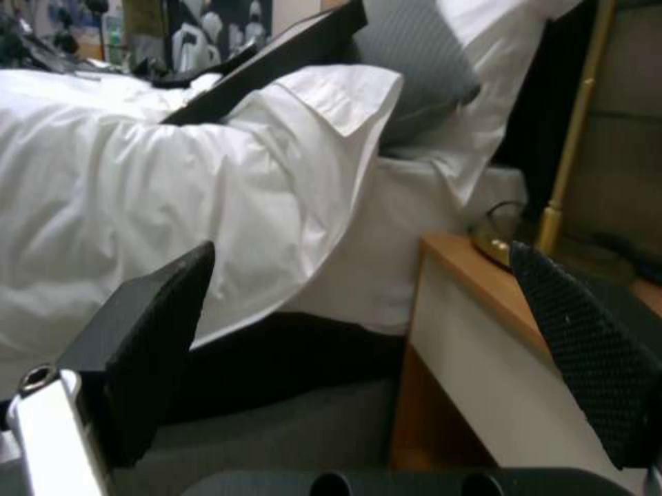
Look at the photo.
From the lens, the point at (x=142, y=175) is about 40.6 cm away.
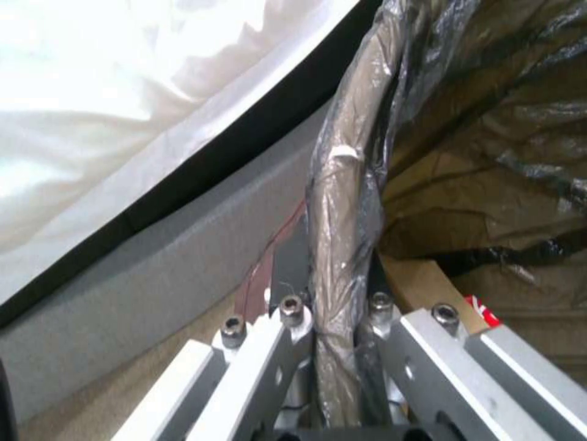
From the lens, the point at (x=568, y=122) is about 18.5 cm away.
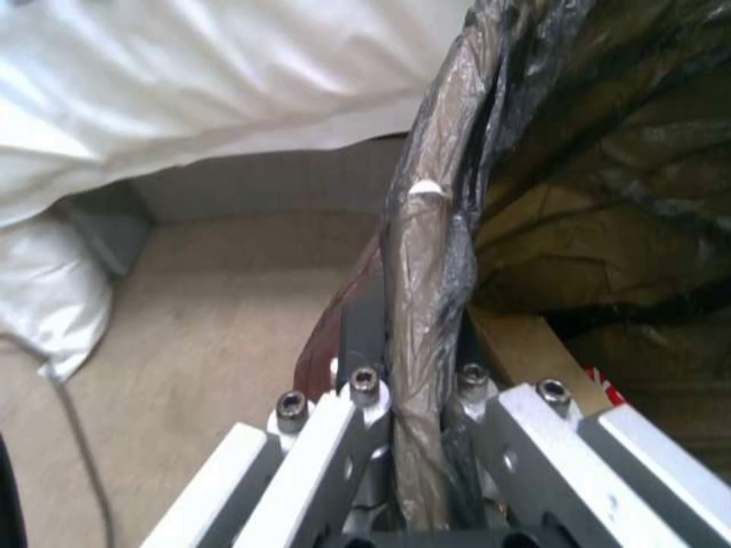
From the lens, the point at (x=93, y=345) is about 62.9 cm away.
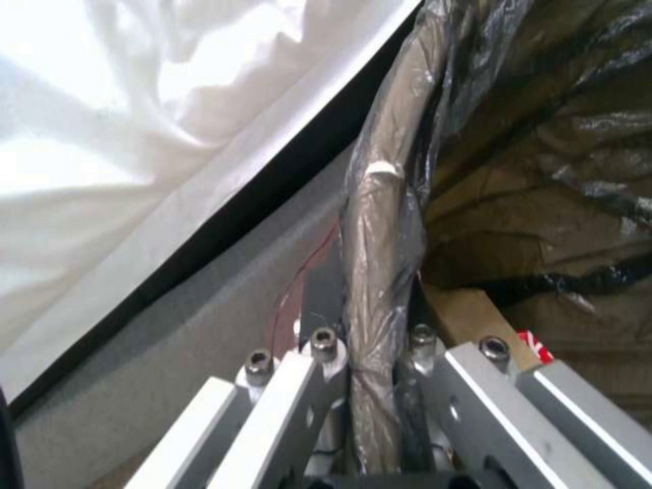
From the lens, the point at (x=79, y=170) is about 24.5 cm away.
